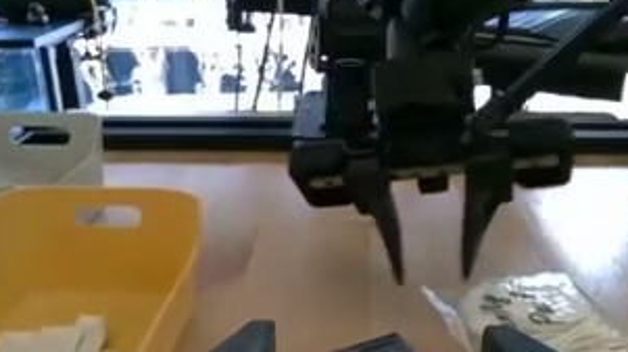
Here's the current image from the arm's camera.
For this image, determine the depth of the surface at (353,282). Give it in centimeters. 48.4 cm
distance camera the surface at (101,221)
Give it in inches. 17.7 in
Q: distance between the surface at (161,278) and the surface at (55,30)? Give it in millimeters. 1782 mm
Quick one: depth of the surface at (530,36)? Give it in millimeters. 973 mm
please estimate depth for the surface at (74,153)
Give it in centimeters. 61.5 cm
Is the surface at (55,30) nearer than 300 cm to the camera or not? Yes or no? yes
